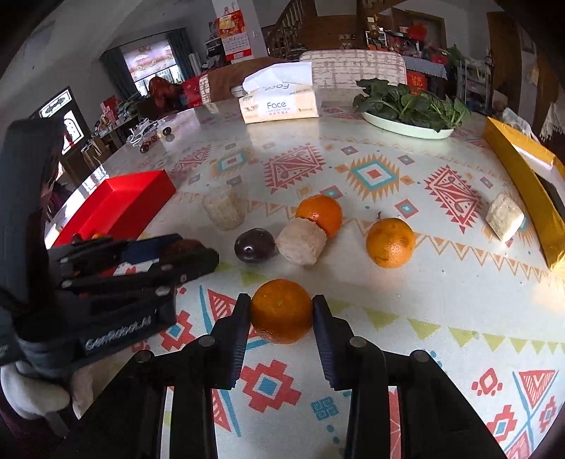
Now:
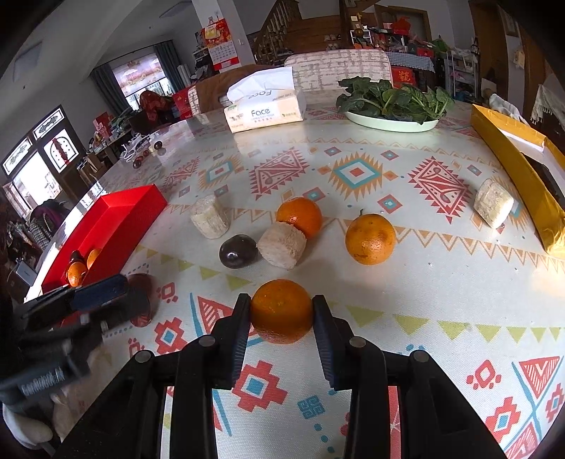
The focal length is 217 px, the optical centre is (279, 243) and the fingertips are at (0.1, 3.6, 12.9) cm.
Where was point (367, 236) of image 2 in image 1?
[390, 239]
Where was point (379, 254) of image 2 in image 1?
[399, 258]
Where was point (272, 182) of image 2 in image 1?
[288, 176]
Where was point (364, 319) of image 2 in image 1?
[380, 322]
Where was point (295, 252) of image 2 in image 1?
[316, 250]
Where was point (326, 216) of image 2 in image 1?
[345, 216]
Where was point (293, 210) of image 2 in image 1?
[316, 207]
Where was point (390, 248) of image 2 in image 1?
[410, 253]
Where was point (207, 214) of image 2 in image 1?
[222, 204]
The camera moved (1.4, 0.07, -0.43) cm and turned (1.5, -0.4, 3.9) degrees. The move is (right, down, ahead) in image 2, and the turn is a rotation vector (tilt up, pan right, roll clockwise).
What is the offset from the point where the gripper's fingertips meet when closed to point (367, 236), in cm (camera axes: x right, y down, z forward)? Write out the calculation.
Same point in image 1: (390, 239)
Lens distortion: too large to triangulate
Estimated depth: about 12.3 cm
Right of the camera: about 5.3 cm
Down from the camera: about -0.5 cm
Offset = (right, down, depth) - fingertips = (5.3, -0.5, 12.3) - (0.1, 3.6, 12.9) = (5.2, -4.1, -0.6) cm
Between the fingers? no
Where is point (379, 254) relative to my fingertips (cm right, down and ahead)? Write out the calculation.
Same point in image 1: (399, 258)
Lens distortion: too large to triangulate
Estimated depth: about 12.2 cm
Right of the camera: about 6.1 cm
Down from the camera: about 0.6 cm
Offset = (right, down, depth) - fingertips = (6.1, 0.6, 12.2) - (0.1, 3.6, 12.9) = (6.0, -3.0, -0.7) cm
Between the fingers? no
